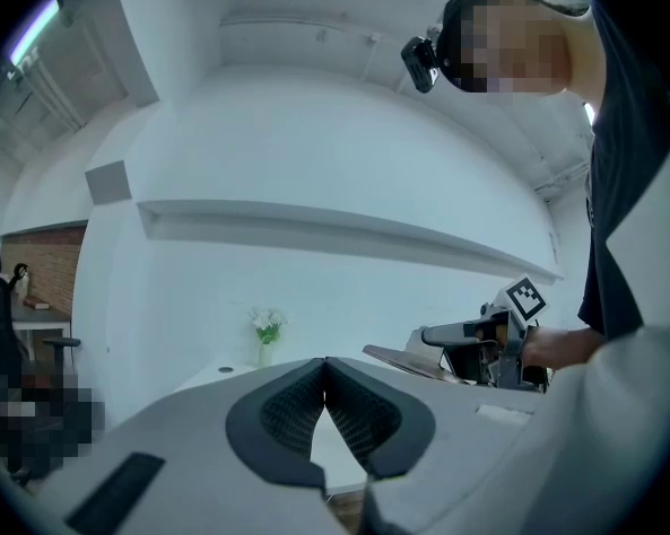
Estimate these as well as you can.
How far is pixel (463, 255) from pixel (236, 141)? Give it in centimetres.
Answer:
Taking depth into account, pixel (463, 255) and pixel (236, 141) are 168.6 cm apart.
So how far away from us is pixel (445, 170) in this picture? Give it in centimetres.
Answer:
From the lens, pixel (445, 170) is about 106.8 cm away.
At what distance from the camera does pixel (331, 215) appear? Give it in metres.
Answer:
Measured from the camera, pixel (331, 215) is 0.813 m away.
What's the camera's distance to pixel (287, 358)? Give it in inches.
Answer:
Seen from the camera, pixel (287, 358) lies at a depth of 29.3 in.
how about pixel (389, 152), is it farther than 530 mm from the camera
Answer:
Yes
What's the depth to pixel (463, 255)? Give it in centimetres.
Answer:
In this image, the depth of pixel (463, 255) is roughly 114.3 cm.
